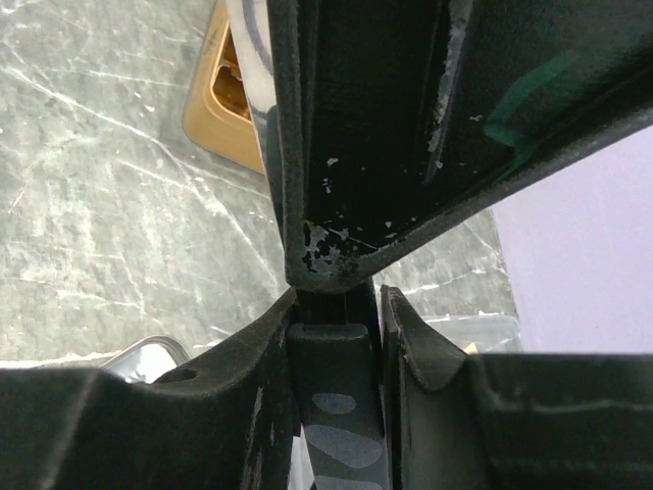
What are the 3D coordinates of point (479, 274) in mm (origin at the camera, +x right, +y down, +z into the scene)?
(208, 40, 588)

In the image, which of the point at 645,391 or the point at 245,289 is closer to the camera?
the point at 645,391

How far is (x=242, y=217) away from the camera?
1.288 feet

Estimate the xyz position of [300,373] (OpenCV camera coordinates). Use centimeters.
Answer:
(-0.6, 3.1, 10.8)

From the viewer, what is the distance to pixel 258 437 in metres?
0.07

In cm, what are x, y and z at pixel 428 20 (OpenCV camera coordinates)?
(1.4, -3.1, 5.9)

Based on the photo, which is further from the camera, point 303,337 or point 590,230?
point 590,230

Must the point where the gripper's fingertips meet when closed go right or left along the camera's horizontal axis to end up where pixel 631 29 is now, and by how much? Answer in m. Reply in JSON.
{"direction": "right", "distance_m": 0.032}

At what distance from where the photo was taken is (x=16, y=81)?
0.32 meters

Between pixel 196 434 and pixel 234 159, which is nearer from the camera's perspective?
pixel 196 434

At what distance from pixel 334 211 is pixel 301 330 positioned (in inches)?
1.47

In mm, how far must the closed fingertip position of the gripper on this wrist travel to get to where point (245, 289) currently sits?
237

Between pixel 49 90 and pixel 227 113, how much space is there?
0.399 feet

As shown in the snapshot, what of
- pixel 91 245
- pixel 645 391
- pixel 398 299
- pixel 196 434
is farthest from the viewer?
pixel 91 245

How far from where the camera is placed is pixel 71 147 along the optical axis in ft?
1.07

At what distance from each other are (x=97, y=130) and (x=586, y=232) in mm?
551

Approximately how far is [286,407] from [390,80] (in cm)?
6.8

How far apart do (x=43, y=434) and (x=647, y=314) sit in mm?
608

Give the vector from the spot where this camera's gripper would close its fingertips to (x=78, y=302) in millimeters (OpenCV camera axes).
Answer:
(-168, 19, 151)

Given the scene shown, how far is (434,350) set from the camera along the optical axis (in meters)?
0.09

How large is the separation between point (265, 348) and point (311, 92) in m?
0.05

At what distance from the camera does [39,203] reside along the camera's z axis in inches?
11.97

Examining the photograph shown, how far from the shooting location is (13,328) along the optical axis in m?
0.28

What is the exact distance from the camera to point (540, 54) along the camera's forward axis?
0.192 ft

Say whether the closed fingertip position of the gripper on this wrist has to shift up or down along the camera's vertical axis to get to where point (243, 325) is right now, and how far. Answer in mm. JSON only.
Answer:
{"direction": "down", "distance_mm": 46}

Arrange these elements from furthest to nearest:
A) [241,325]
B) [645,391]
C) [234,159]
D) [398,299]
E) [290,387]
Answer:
[234,159], [241,325], [398,299], [290,387], [645,391]

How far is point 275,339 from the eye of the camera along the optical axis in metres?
0.10
